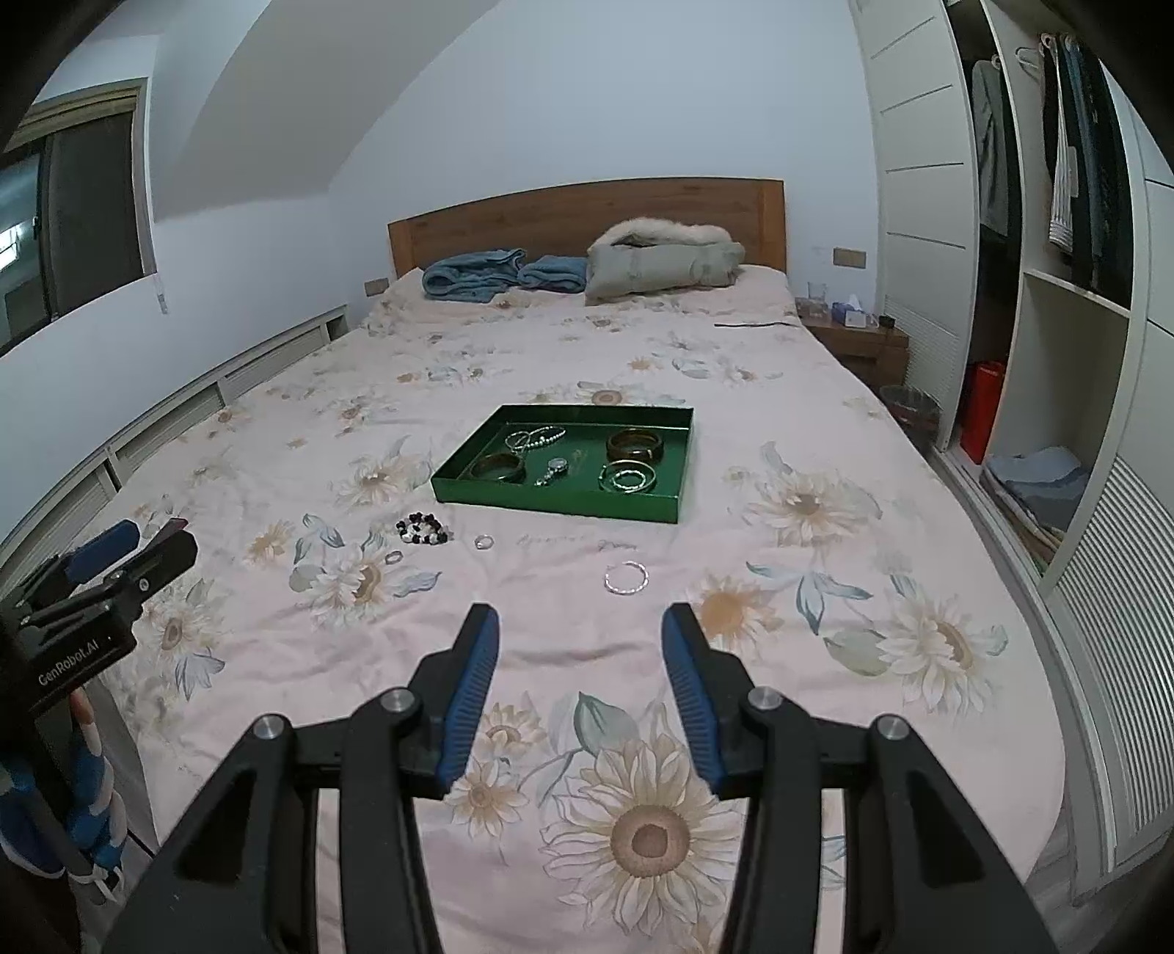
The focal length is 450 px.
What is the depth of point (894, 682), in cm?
25.7
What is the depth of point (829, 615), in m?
0.324
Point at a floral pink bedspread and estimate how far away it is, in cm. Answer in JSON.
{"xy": [821, 555], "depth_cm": 38.6}
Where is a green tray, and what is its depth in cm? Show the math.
Pixel: (588, 425)
Endpoints: (460, 446), (685, 466)
Apparent size = sqrt((685 - 460)^2 + (466 - 446)^2) = 226 px
Actual size: about 30.7 cm
Distance from the camera = focal length * actual size / apparent size = 450 * 30.7 / 226 = 61.1 cm
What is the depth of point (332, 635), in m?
0.372
